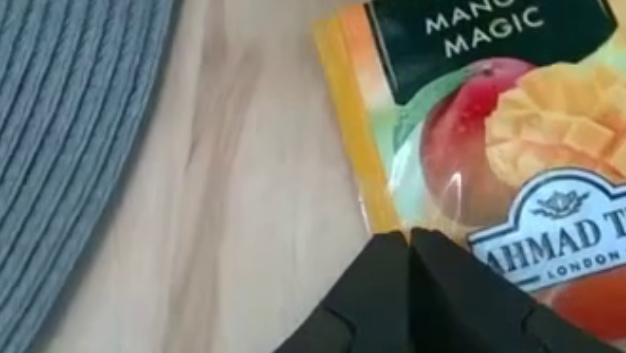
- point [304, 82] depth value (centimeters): 13.4
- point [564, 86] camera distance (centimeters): 10.9
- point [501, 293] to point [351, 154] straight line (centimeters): 5.0
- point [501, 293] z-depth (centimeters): 7.9
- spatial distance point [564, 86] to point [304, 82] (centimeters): 5.4
